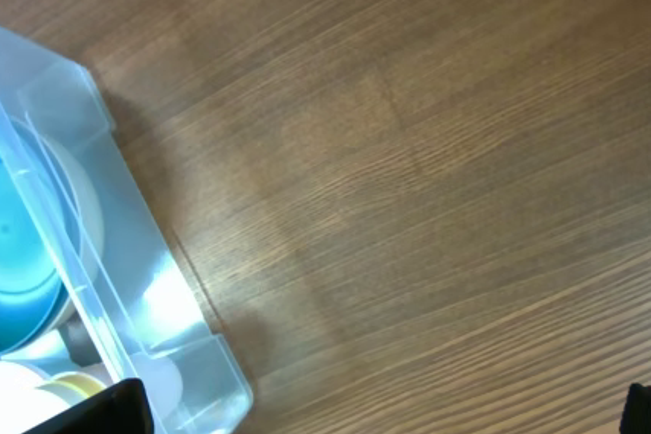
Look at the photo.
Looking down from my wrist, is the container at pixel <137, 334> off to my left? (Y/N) Y
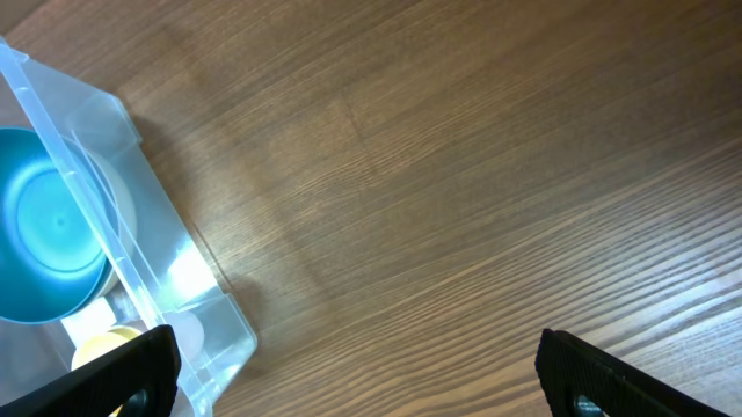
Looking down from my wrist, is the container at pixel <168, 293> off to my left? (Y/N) Y
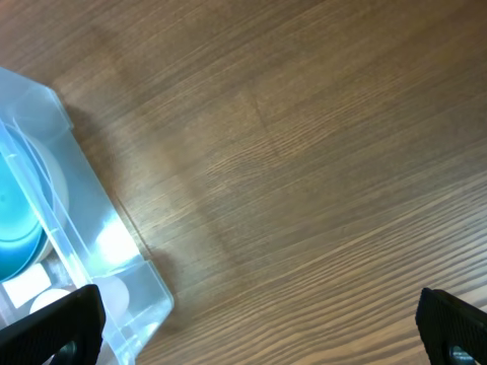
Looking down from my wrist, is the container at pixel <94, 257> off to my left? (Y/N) Y
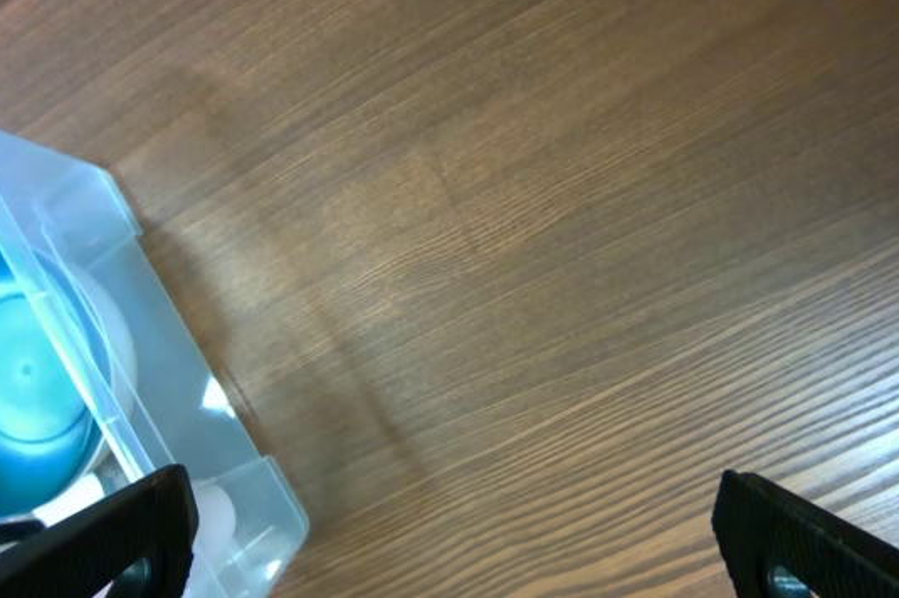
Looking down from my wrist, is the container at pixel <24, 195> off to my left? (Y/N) Y
